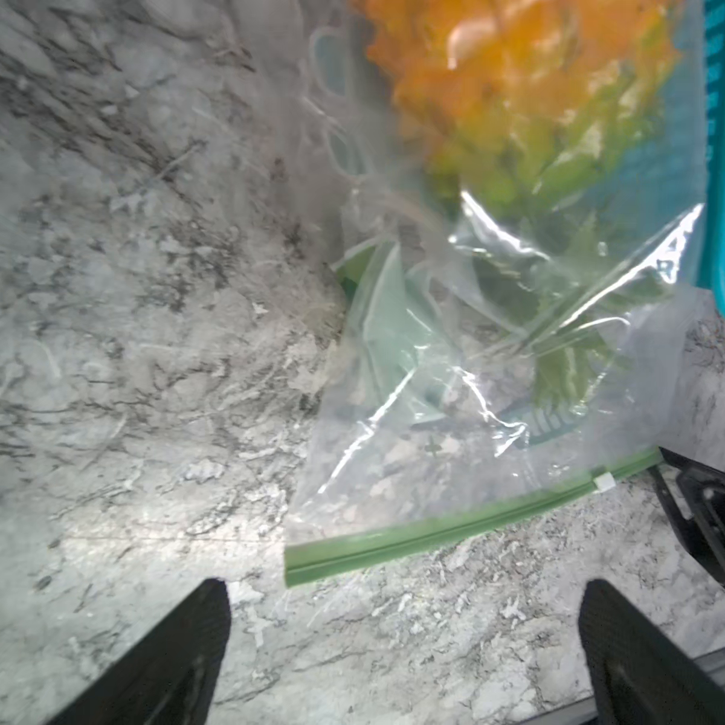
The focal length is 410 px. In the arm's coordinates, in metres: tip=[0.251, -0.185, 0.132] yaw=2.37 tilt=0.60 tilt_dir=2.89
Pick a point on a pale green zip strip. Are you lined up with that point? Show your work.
Pale green zip strip: pixel (318, 560)
Going straight down, the gripper lands at: (270, 440)
Error right in the picture ~ 0.019 m
Error up in the picture ~ -0.064 m
Picture right, in the arm's axes = (cos(yaw), sin(yaw)) = (cos(2.37), sin(2.37)) = (-0.717, 0.697)
Picture up, in the arm's axes = (-sin(yaw), cos(yaw)) = (-0.697, -0.717)
Move = error right * picture right + error up * picture up = 0.019 * (-0.717, 0.697) + (-0.064) * (-0.697, -0.717) = (0.031, 0.059) m
Goal = tip + move = (0.251, -0.185) + (0.031, 0.059) = (0.282, -0.126) m
Distance to move = sqrt(0.031**2 + 0.059**2) = 0.067 m
Lined up (within 0.02 m)? 0.067 >= 0.02, so no
